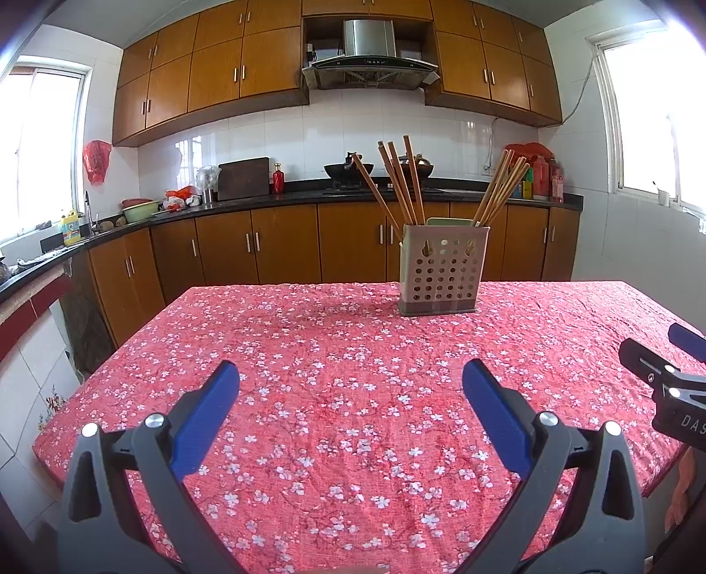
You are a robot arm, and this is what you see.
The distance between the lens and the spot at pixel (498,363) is 29 cm.
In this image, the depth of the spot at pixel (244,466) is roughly 18 cm.
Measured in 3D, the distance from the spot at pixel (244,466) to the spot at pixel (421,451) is 15 cm.
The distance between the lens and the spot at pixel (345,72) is 134 cm.
